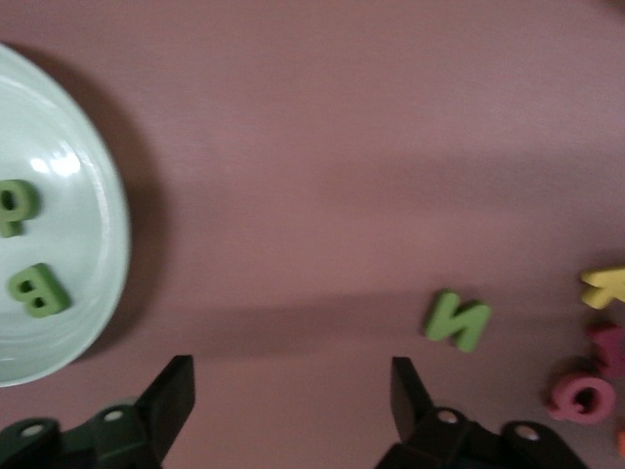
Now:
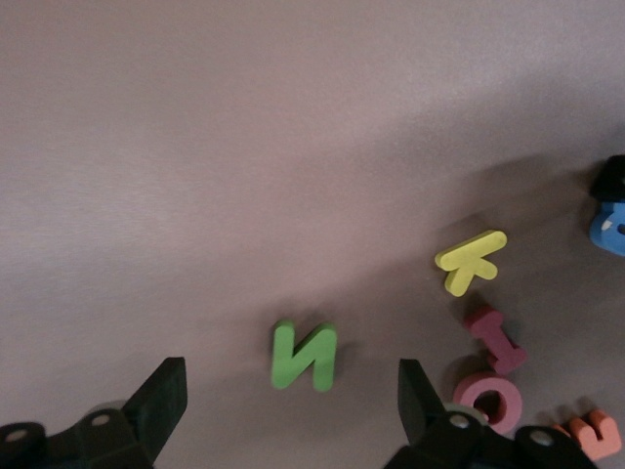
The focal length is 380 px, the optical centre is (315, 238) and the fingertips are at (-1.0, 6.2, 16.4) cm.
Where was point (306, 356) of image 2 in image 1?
[461, 321]
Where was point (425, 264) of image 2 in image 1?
[572, 275]
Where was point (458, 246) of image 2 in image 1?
[608, 269]
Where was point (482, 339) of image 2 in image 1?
[601, 347]
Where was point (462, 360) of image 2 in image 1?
[573, 358]
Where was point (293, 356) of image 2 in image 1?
[451, 318]
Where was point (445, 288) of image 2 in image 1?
[582, 299]
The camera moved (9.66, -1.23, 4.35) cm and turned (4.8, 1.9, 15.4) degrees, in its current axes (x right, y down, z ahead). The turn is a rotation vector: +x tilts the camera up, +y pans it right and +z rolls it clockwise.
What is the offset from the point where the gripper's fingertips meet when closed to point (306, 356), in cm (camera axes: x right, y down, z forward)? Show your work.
Match in image 1: (461, 321)
Lens distortion: small
Corrected for the turn = (461, 321) rotated by (-4.8, -1.9, -15.4) degrees = (470, 313)
Parallax in x = 470 − 306 = 164 px
Pixels from centre = 470 − 315 = 155 px
Depth = (focal length × move right − pixels from centre × move ahead) ÷ parallax = (380 × 9.66 − 155 × 4.35) ÷ 164 = (3670.8 − 674.25) ÷ 164 = 2996.55 ÷ 164 = 18.3 cm
Right of the camera = (x − centre x) × depth ÷ focal length = (306 − 315) × 18.3 ÷ 380 = -0.4 cm
Down from the camera = (y − centre y) × depth ÷ focal length = (356 − 238) × 18.3 ÷ 380 = 5.7 cm
Offset = (right, down, depth) − fingertips = (-0.4, 5.7, 18.3) − (-1.0, 6.2, 16.4) = (0.6, -0.5, 1.9) cm
Between the fingers? no
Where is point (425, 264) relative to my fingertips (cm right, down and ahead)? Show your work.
Match in image 1: (572, 275)
Lens distortion: small
Corrected for the turn = (572, 275) rotated by (-4.8, -1.9, -15.4) degrees = (560, 239)
Parallax in x = 560 − 425 = 135 px
Pixels from centre = 560 − 315 = 245 px
Depth = (focal length × move right − pixels from centre × move ahead) ÷ parallax = (380 × 9.66 − 245 × 4.35) ÷ 135 = (3670.8 − 1065.75) ÷ 135 = 2605.05 ÷ 135 = 19.3 cm
Right of the camera = (x − centre x) × depth ÷ focal length = (425 − 315) × 19.3 ÷ 380 = 5.6 cm
Down from the camera = (y − centre y) × depth ÷ focal length = (264 − 238) × 19.3 ÷ 380 = 1.3 cm
Offset = (right, down, depth) − fingertips = (5.6, 1.3, 19.3) − (-1.0, 6.2, 16.4) = (6.6, -4.9, 2.9) cm
Between the fingers? no
